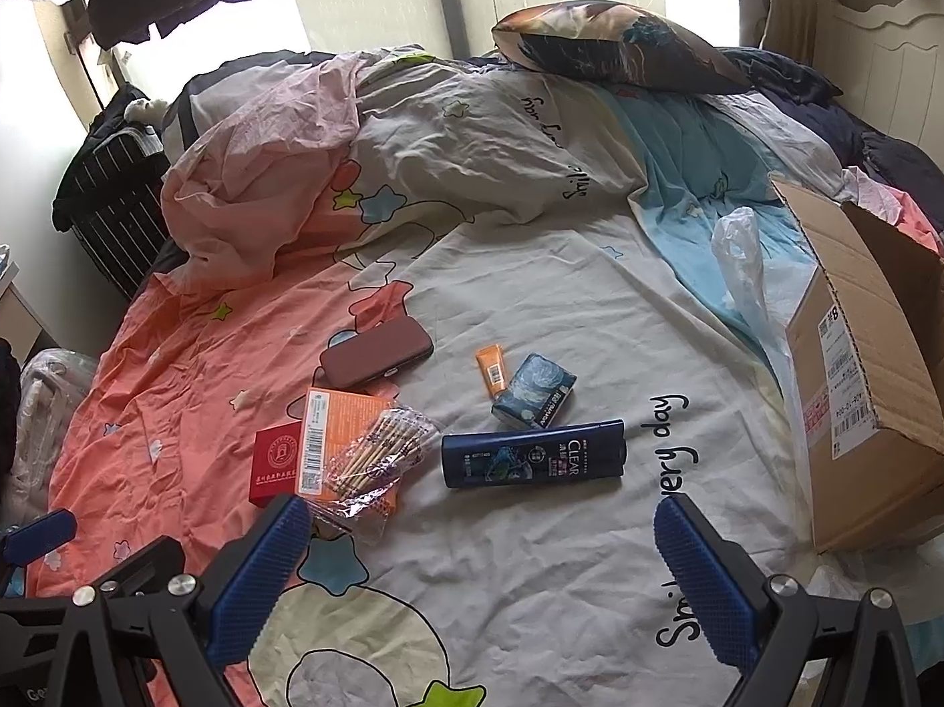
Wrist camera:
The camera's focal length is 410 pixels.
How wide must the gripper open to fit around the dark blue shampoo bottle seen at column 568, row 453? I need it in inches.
~1.5 in.
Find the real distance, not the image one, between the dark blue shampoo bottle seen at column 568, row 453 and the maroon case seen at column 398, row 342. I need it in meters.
~0.202 m.
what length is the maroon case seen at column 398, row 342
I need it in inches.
~4.2 in.
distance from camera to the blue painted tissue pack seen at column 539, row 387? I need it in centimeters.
~33.1 cm.
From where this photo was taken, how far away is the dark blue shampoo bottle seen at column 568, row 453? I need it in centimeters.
~28.6 cm.
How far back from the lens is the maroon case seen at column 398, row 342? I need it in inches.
~15.6 in.
